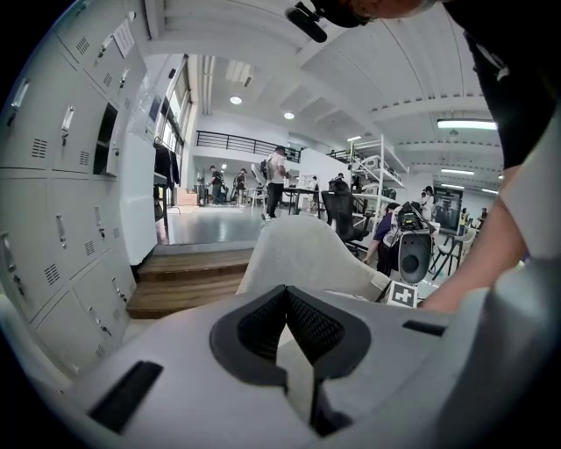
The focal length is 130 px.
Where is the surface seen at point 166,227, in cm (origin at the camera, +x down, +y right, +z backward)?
(7.6, -177.4, -164.8)

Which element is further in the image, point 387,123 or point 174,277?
point 387,123

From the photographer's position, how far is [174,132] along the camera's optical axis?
2.93 metres

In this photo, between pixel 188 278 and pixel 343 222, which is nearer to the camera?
pixel 188 278

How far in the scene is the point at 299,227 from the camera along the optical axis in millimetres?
416

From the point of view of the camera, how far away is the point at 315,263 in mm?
425

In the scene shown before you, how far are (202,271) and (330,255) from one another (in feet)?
3.55

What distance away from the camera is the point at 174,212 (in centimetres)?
270.3

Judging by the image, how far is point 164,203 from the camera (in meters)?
1.59

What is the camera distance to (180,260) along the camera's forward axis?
1.06m

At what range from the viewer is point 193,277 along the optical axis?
975 millimetres

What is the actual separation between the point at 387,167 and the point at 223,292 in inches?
119.54

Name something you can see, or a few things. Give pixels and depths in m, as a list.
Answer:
- backrest (298, 255): 0.407 m

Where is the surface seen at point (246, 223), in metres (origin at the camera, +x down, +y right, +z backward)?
(0.010, -0.666, -2.448)

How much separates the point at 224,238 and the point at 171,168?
1.76 metres

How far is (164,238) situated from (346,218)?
7.329 ft

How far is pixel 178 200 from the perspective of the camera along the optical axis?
3726 millimetres

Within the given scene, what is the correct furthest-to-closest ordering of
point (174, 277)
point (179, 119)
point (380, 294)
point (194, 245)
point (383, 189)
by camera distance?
point (179, 119), point (383, 189), point (194, 245), point (174, 277), point (380, 294)
